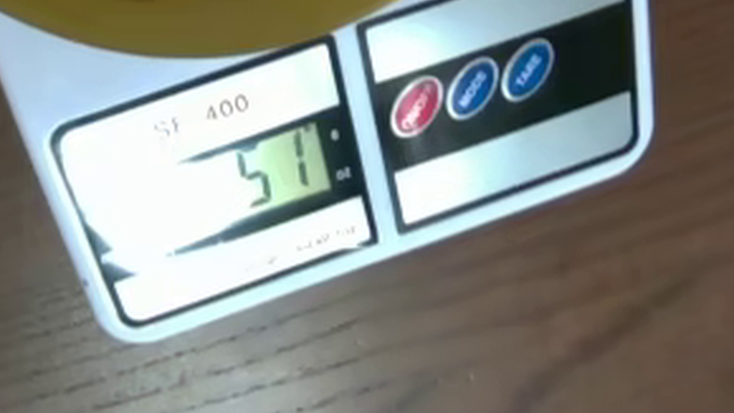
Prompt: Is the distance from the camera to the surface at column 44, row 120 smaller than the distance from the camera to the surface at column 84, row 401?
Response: Yes.

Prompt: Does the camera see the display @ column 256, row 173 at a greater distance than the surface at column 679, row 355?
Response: No.

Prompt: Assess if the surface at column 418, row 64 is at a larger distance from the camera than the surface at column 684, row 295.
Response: No.

